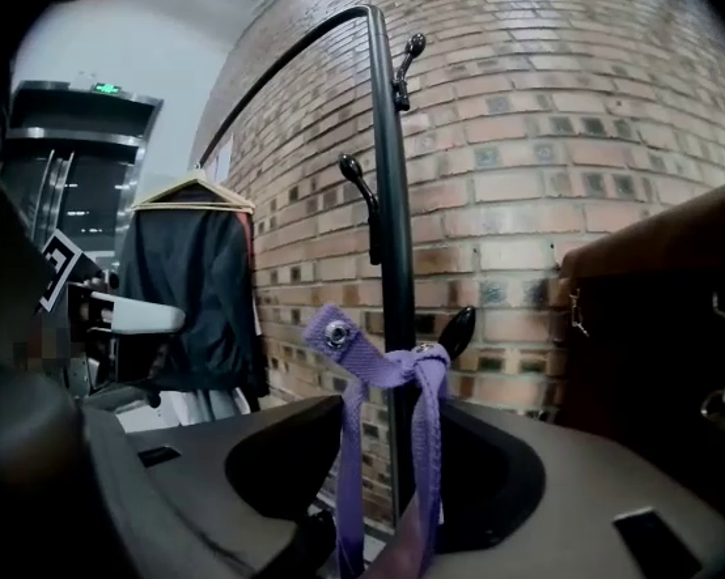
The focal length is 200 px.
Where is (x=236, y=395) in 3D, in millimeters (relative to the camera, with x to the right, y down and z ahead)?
(-533, 429, 695)

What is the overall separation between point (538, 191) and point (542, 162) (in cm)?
5.8

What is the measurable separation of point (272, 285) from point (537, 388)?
0.751 m

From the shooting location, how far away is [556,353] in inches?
9.23

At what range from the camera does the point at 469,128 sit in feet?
0.961

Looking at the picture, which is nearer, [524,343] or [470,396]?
[524,343]

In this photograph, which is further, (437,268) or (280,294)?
(280,294)

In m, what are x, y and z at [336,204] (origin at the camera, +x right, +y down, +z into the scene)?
(-0.065, -0.211, 0.474)

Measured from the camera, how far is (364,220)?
1.415 feet

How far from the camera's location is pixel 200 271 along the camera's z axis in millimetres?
592

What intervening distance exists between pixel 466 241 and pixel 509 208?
0.096 m

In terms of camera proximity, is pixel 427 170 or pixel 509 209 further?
pixel 427 170

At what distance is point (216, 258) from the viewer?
1.995 feet

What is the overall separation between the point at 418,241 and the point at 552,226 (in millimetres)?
243

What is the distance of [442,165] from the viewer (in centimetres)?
32.9

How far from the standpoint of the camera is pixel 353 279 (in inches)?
17.91

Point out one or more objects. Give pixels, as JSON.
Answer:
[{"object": "low black hook", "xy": [459, 328]}, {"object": "hanger", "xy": [195, 207]}]

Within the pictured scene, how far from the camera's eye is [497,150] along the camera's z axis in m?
0.271
